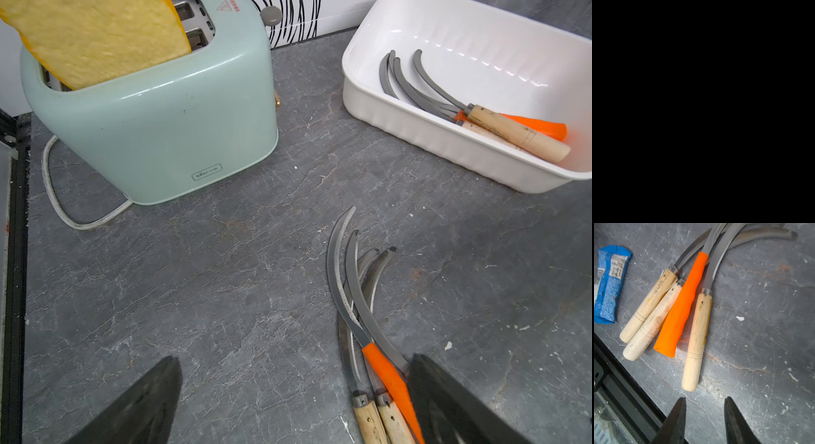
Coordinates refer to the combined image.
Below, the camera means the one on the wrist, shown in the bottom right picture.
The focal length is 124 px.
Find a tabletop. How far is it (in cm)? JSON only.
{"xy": [799, 337], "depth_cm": 15.9}
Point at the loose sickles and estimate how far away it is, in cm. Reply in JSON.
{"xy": [675, 309], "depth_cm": 17.2}
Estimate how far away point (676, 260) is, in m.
0.194
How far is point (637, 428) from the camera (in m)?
0.214
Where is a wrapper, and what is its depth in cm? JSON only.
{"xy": [608, 284], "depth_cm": 21.3}
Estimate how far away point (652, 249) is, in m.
0.213
